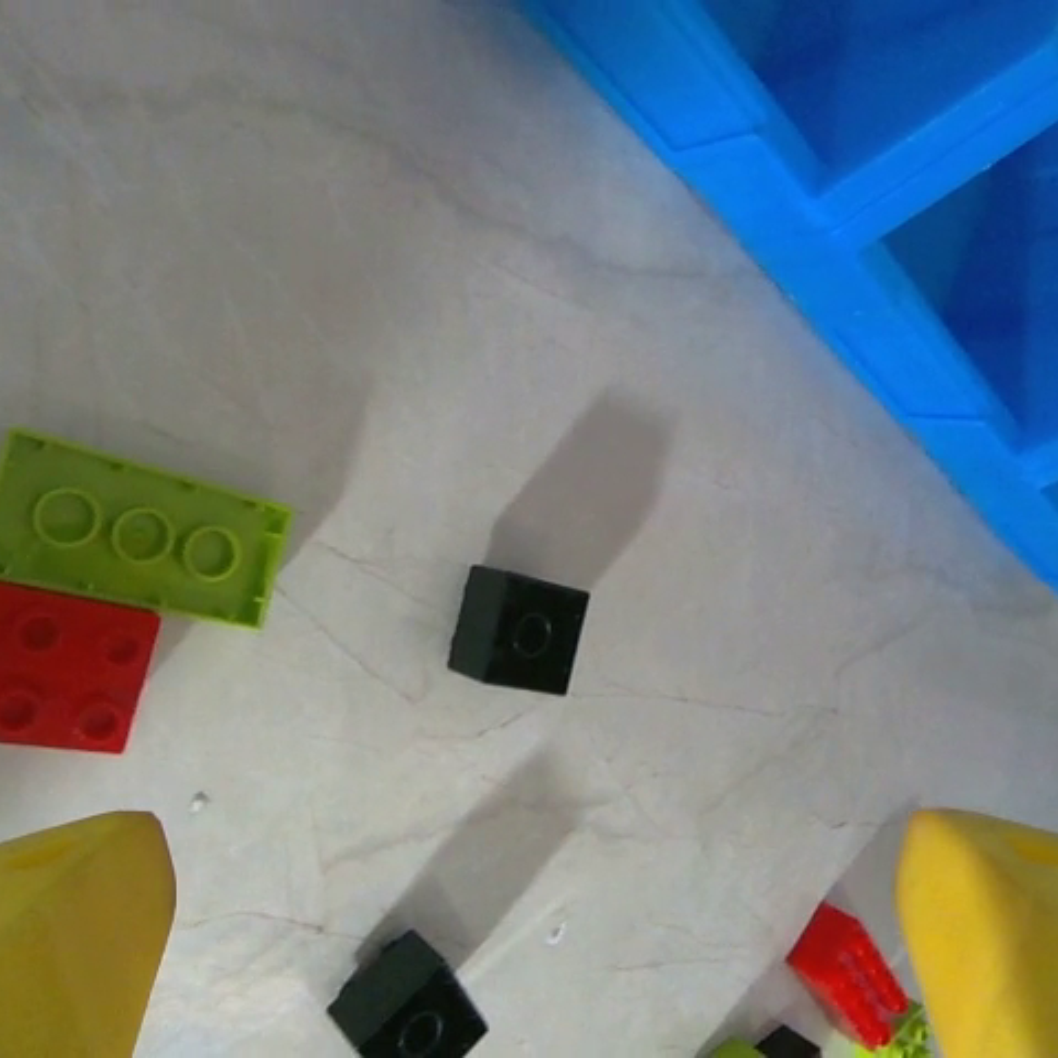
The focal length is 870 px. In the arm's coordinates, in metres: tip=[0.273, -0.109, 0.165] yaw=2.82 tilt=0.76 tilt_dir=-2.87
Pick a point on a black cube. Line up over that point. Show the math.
Black cube: pixel (521, 622)
Spot straight below the gripper: (152, 652)
Offset right in the picture ≈ 0.092 m
Offset up in the picture ≈ 0.001 m
Picture right, in the arm's axes = (cos(yaw), sin(yaw)) = (cos(2.82), sin(2.82)) = (-0.949, 0.316)
Picture up, in the arm's axes = (-sin(yaw), cos(yaw)) = (-0.316, -0.949)
Move = offset right * picture right + offset up * picture up = 0.092 * (-0.949, 0.316) + 0.001 * (-0.316, -0.949) = (-0.088, 0.028) m
Goal = tip + move = (0.273, -0.109) + (-0.088, 0.028) = (0.185, -0.081) m
Distance to move = sqrt((-0.088)^2 + 0.028^2) = 0.092 m
Lined up before moving (within 0.02 m)? 0.092 >= 0.02, so no
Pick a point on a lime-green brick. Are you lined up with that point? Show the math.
Lime-green brick: pixel (80, 519)
Spot straight below the gripper: (152, 652)
Offset right in the picture ≈ -0.016 m
Offset up in the picture ≈ 0.034 m
Picture right, in the arm's axes = (cos(yaw), sin(yaw)) = (cos(2.82), sin(2.82)) = (-0.949, 0.316)
Picture up, in the arm's axes = (-sin(yaw), cos(yaw)) = (-0.316, -0.949)
Move = offset right * picture right + offset up * picture up = -0.016 * (-0.949, 0.316) + 0.034 * (-0.316, -0.949) = (0.004, -0.037) m
Goal = tip + move = (0.273, -0.109) + (0.004, -0.037) = (0.277, -0.146) m
Distance to move = sqrt(0.004^2 + (-0.037)^2) = 0.037 m
Lined up (within 0.02 m)? 0.037 >= 0.02, so no
